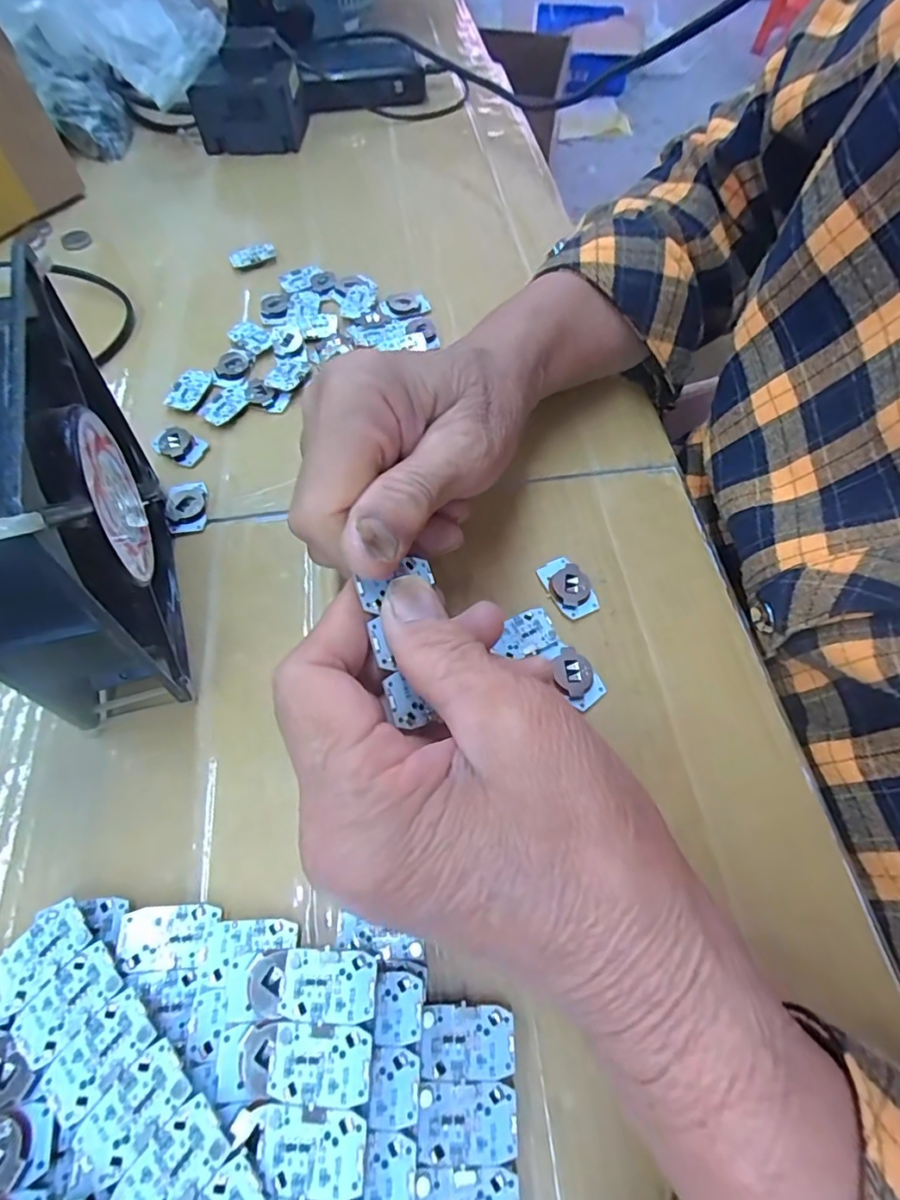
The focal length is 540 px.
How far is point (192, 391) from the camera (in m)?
0.295
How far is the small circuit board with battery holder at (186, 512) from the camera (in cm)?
26.2
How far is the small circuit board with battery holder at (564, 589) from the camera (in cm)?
24.1
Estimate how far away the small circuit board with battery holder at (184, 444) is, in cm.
28.2
